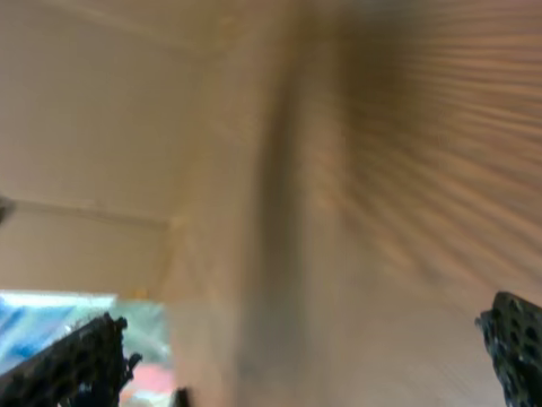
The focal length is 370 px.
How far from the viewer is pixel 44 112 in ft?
2.343

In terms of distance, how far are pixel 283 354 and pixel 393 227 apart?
169mm

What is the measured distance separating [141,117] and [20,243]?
364mm

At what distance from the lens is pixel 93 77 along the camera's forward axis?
71.6 cm

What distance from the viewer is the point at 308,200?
331 mm

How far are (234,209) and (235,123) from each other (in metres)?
0.143

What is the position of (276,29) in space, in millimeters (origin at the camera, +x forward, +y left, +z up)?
(474, -7, 225)

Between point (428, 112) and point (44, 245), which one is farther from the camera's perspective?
point (44, 245)

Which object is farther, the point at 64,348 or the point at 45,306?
the point at 45,306

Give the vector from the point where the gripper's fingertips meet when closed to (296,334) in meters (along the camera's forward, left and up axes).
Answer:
(0.221, -0.018, -0.078)

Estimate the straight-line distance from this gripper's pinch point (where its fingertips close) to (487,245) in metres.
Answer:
0.126

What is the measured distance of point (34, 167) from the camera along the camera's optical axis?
2.433 feet

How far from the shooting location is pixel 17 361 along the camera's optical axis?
2.881ft

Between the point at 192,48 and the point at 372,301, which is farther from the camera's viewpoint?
the point at 192,48

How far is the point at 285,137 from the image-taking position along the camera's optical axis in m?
0.398

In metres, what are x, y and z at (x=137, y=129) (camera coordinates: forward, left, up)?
(0.772, 0.276, 0.153)

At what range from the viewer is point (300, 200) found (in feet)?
1.128

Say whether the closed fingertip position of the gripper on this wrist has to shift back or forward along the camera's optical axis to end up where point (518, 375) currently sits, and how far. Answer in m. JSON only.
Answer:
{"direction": "back", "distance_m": 0.017}

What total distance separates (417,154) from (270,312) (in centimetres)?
22.1

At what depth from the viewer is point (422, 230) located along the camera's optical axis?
0.683ft

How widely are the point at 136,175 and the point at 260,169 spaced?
1.485 feet

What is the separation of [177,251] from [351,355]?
1.992 feet

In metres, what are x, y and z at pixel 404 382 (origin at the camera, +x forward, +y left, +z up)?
(0.203, -0.076, -0.101)

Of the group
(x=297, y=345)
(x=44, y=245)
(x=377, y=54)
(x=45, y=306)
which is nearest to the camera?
(x=377, y=54)

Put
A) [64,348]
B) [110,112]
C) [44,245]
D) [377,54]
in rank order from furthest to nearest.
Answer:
[44,245] > [110,112] > [377,54] > [64,348]

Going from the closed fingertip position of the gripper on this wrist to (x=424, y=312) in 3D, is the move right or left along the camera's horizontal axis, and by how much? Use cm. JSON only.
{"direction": "right", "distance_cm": 8.0}

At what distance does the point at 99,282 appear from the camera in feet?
2.834
